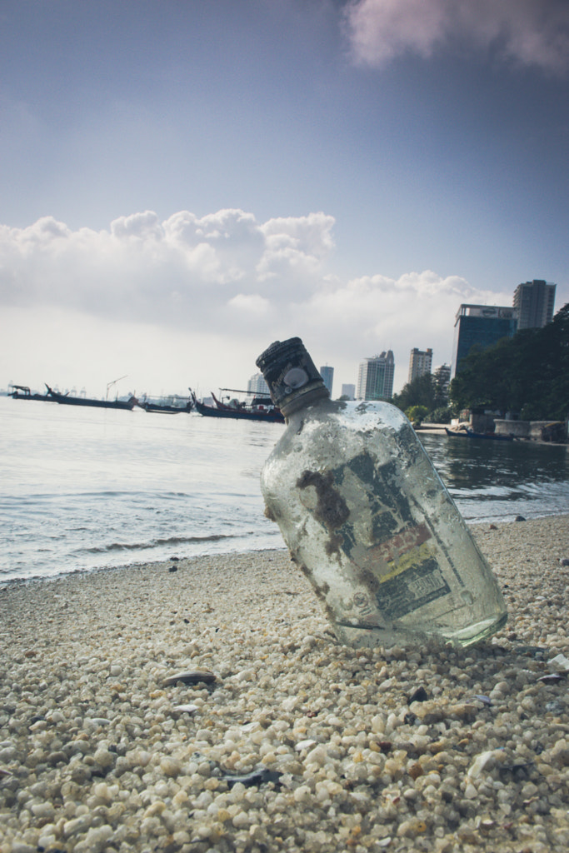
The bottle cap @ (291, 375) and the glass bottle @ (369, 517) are 77 millimetres apart.
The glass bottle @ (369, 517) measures 75 millimetres across.
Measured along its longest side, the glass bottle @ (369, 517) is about 161 millimetres.
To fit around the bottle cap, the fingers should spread 25 millimetres.
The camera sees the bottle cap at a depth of 282 millimetres.
